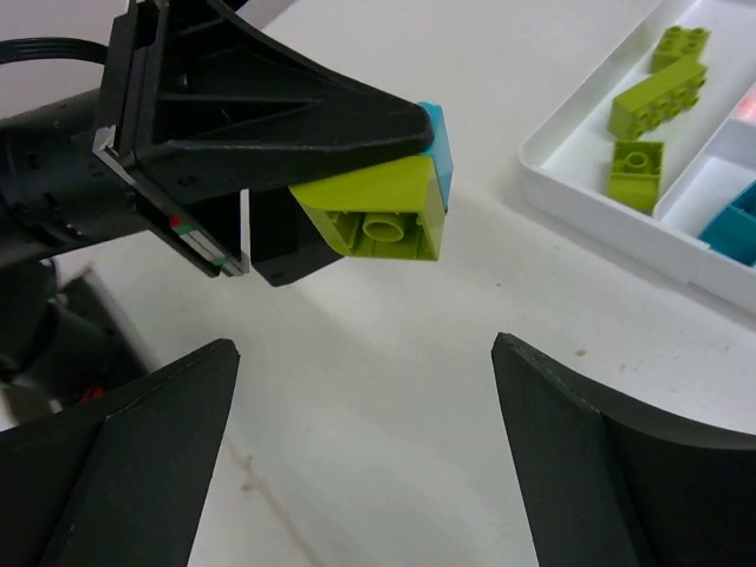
(1) Looking at the lime green brick near (382, 212), how wide is it? Answer in centimeters.
Solution: 4.2
(2) Which is nearest the camera out of the lime green brick near (382, 212) and the tray?
Solution: lime green brick
